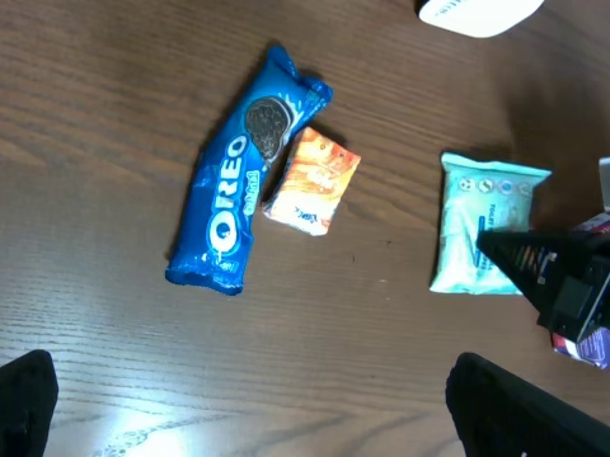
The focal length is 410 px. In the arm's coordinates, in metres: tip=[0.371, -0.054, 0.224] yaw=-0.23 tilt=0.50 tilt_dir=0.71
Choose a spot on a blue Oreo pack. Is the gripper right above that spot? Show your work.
Blue Oreo pack: at (285, 99)
Spot straight below the gripper: (154, 256)
Offset right in the picture ≈ 0.090 m
Offset up in the picture ≈ 0.119 m
Picture right, in the arm's axes = (cos(yaw), sin(yaw)) = (cos(-0.23), sin(-0.23)) = (0.974, -0.228)
Picture up, in the arm's axes = (-sin(yaw), cos(yaw)) = (0.228, 0.974)
Move = offset right · picture right + offset up · picture up = 0.090 · (0.974, -0.228) + 0.119 · (0.228, 0.974) = (0.115, 0.095) m
New position = tip + move = (0.371, -0.054) + (0.115, 0.095) = (0.486, 0.041) m
Length of the move = √(0.115² + 0.095²) = 0.149 m
Lined up (within 0.02 m)? 0.149 ≥ 0.02, so no
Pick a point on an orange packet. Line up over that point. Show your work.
Orange packet: at (320, 165)
Spot straight below the gripper: (154, 256)
Offset right in the picture ≈ 0.120 m
Offset up in the picture ≈ 0.071 m
Picture right, in the arm's axes = (cos(yaw), sin(yaw)) = (cos(-0.23), sin(-0.23)) = (0.974, -0.228)
Picture up, in the arm's axes = (-sin(yaw), cos(yaw)) = (0.228, 0.974)
Move = offset right · picture right + offset up · picture up = 0.120 · (0.974, -0.228) + 0.071 · (0.228, 0.974) = (0.133, 0.042) m
New position = tip + move = (0.371, -0.054) + (0.133, 0.042) = (0.504, -0.012) m
Length of the move = √(0.133² + 0.042²) = 0.139 m
Lined up to begin with (within 0.02 m)? 0.139 ≥ 0.02, so no
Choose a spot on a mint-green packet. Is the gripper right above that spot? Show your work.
Mint-green packet: at (488, 185)
Spot straight below the gripper: (154, 256)
Offset right in the picture ≈ 0.290 m
Offset up in the picture ≈ 0.061 m
Picture right, in the arm's axes = (cos(yaw), sin(yaw)) = (cos(-0.23), sin(-0.23)) = (0.974, -0.228)
Picture up, in the arm's axes = (-sin(yaw), cos(yaw)) = (0.228, 0.974)
Move = offset right · picture right + offset up · picture up = 0.290 · (0.974, -0.228) + 0.061 · (0.228, 0.974) = (0.296, -0.007) m
New position = tip + move = (0.371, -0.054) + (0.296, -0.007) = (0.667, -0.061) m
Length of the move = √(0.296² + (-0.007)²) = 0.296 m
Lined up (within 0.02 m)? 0.296 ≥ 0.02, so no
